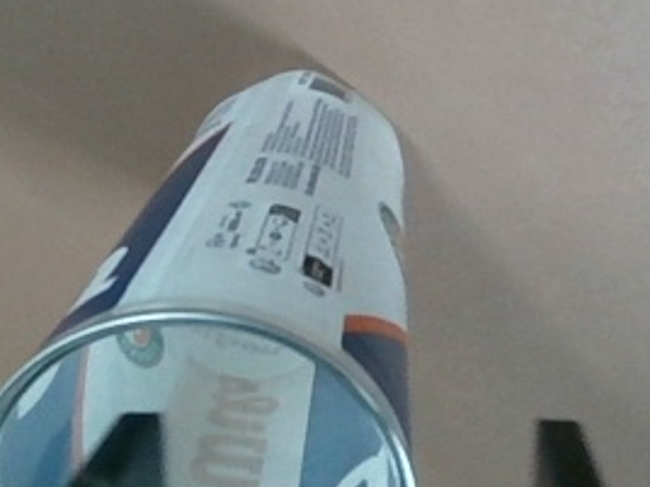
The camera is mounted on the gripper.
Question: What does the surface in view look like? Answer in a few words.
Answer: A plain, brownish-beige surface

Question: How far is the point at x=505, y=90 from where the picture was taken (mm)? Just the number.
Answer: 344

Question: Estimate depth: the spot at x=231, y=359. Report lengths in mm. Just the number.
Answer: 229

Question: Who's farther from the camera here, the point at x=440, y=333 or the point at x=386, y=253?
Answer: point at x=440, y=333

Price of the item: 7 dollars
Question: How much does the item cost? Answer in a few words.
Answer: 7 dollars

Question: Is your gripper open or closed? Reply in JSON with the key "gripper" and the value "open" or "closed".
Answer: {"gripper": "open"}

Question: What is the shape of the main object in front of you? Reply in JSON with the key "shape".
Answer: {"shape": "cylinder"}

